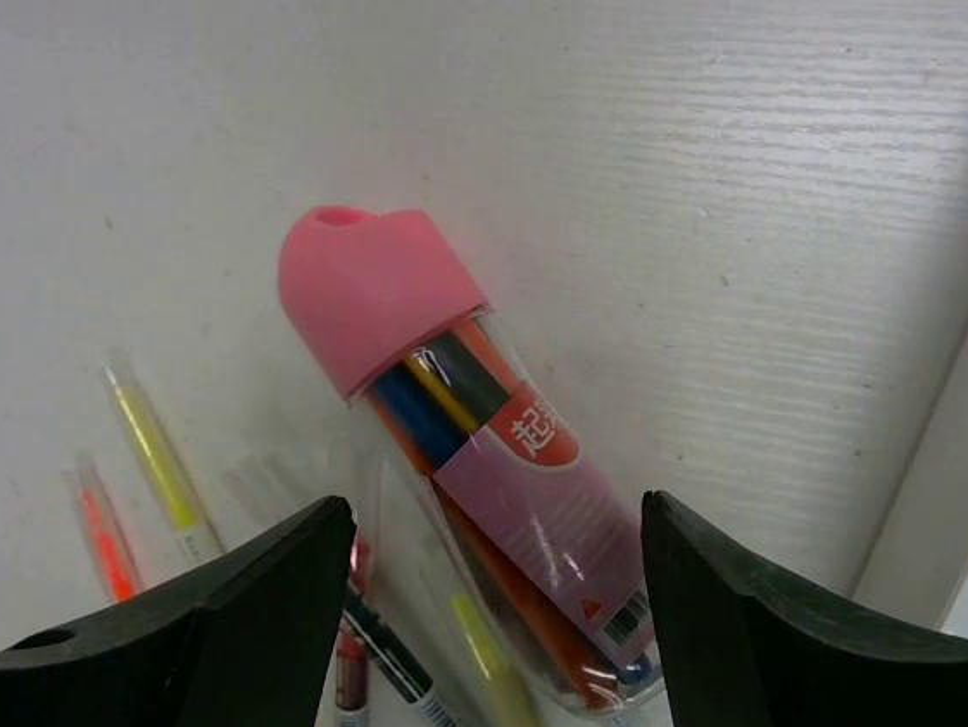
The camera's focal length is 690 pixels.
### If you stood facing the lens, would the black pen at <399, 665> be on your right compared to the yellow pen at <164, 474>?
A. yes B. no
B. no

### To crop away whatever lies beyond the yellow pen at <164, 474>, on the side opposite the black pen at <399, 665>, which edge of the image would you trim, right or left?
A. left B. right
A. left

